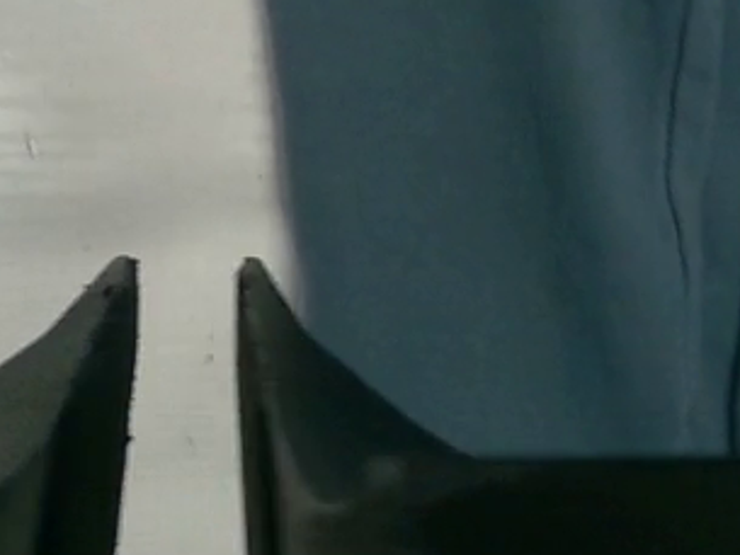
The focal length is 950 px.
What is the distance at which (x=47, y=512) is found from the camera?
0.086 meters

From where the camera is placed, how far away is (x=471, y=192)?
206 millimetres

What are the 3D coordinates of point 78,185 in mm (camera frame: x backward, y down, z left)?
(-192, -19, 61)

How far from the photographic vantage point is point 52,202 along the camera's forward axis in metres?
0.192

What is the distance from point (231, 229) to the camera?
0.665 ft

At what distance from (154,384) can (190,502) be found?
3.4 cm

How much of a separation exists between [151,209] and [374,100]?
5.2 cm

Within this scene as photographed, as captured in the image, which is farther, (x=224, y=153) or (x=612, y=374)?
(x=612, y=374)

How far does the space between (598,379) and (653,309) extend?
0.068 feet

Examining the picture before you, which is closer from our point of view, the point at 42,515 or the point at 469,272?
the point at 42,515

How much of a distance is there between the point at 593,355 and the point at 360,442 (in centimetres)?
15.2

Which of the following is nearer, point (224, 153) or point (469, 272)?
point (224, 153)

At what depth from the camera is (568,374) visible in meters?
0.231

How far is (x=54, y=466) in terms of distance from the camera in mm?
88

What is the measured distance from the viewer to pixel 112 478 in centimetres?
13.5

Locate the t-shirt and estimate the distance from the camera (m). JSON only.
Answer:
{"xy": [602, 20], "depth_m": 0.193}

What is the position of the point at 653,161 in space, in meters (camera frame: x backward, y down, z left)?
(-0.209, -0.025, -0.059)

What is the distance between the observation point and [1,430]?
0.083 metres
